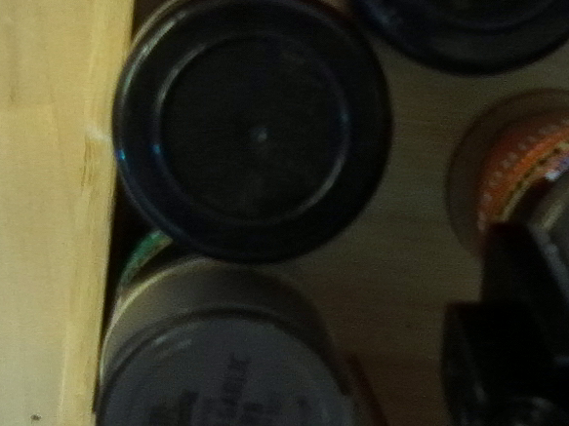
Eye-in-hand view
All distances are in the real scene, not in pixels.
* **distance from point x=40, y=8 to point x=118, y=101:** 11.7 centimetres.
* **distance from point x=489, y=359 to point x=363, y=381:** 12.3 centimetres.
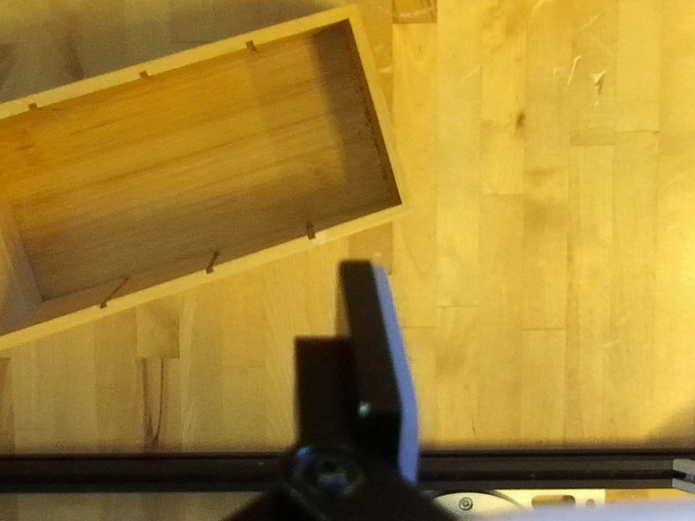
* **distance from point x=269, y=280 to point x=163, y=508:** 17.3 centimetres.
* **distance from point x=105, y=263 to point x=620, y=232:** 33.3 centimetres.
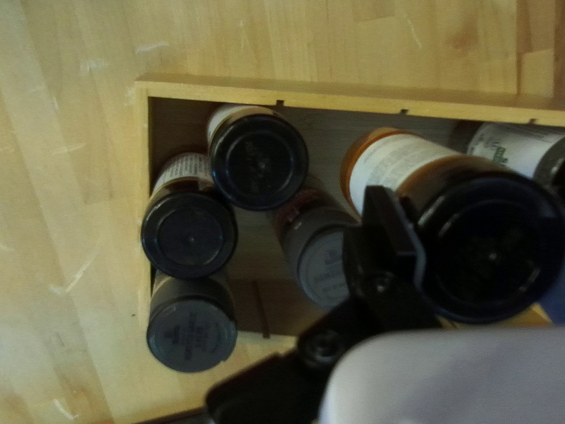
* **distance from the sixth jar @ x=492, y=263 to point x=467, y=366:** 6.5 centimetres.
* **distance from point x=261, y=291 to point x=352, y=267:** 20.7 centimetres.
